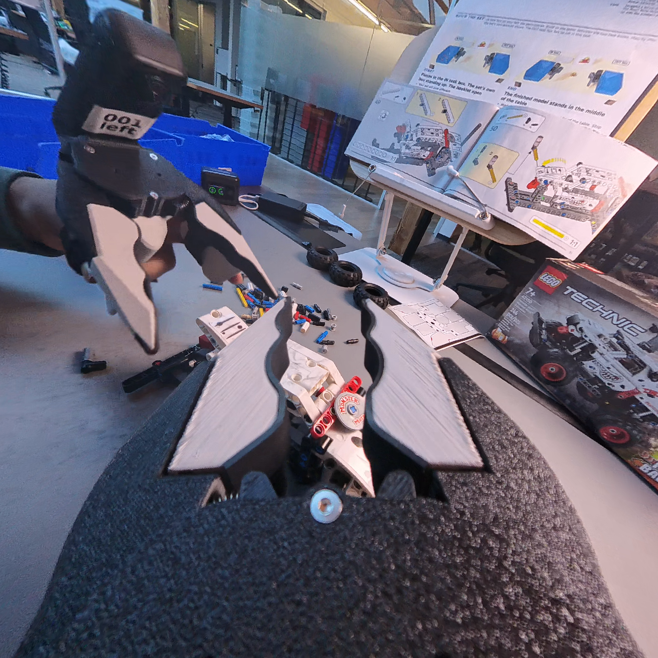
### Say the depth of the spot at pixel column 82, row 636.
About 1.5 inches.

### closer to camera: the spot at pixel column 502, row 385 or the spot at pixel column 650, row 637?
Looks like the spot at pixel column 650, row 637.

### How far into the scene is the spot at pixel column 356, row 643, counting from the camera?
Estimated at 1.5 inches.

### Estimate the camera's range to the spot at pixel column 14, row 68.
Around 130.3 inches.

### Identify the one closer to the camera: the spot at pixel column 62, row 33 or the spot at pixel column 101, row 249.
The spot at pixel column 101, row 249 is nearer the lens.

